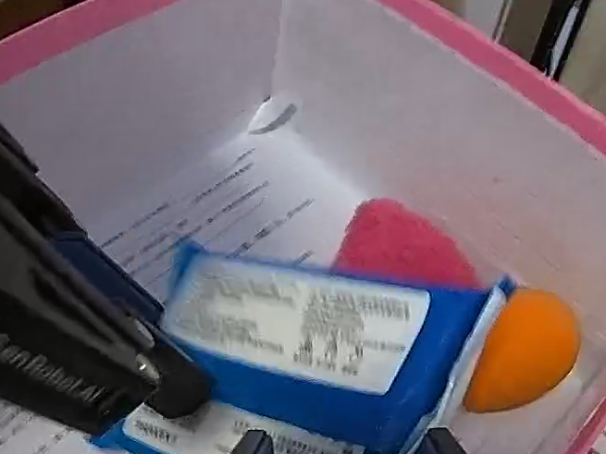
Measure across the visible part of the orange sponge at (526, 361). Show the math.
Physical span ≈ 4.7 cm
Edge pixels: (508, 409), (553, 295)
Span in the image = sqrt((553 - 508)^2 + (409 - 295)^2) = 123 px
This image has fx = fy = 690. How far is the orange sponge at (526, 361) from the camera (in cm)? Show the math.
Distance from the camera = focal length * physical span / span in the image = 690 * 4.7 / 123 = 26.4 cm
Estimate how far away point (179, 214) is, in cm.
29.9
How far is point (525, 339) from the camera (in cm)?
25.1
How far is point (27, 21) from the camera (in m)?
1.312
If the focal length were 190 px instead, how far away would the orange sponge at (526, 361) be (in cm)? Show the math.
Distance from the camera = focal length * physical span / span in the image = 190 * 4.7 / 123 = 7.3 cm
